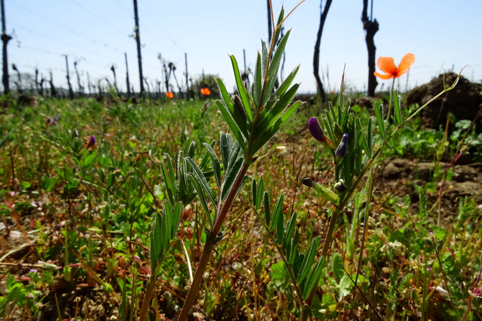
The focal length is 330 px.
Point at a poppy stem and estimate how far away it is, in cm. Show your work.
Pixel: (390, 103)
Edge pixels: (385, 126), (394, 77)
Size in pixels = √((394 − 385)² + (126 − 77)²) = 50 px
Actual size ≈ 6.5 cm
Depth = focal length × actual size / size in pixels = 330 × 6.5 / 50 = 42.9 cm
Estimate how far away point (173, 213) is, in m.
0.335
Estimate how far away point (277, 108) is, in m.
0.295
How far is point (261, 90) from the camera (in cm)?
29.6
